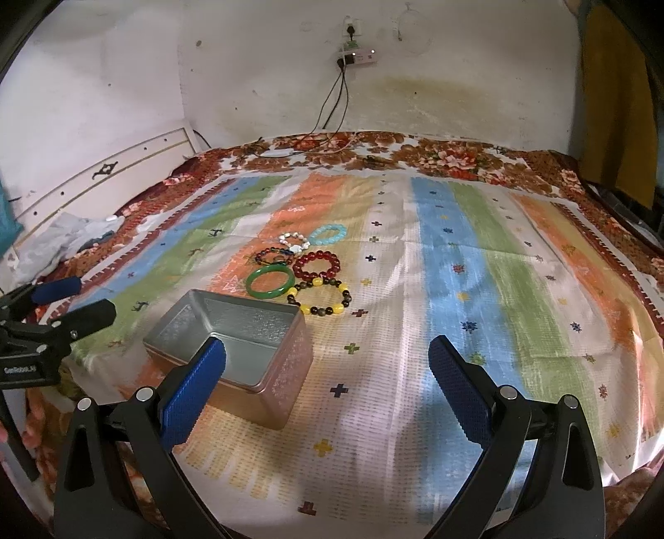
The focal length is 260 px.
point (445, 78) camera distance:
76.8 cm
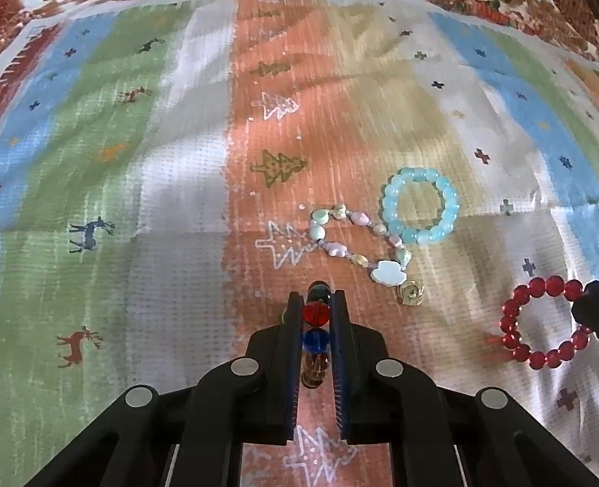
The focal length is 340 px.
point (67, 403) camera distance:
15.4 cm
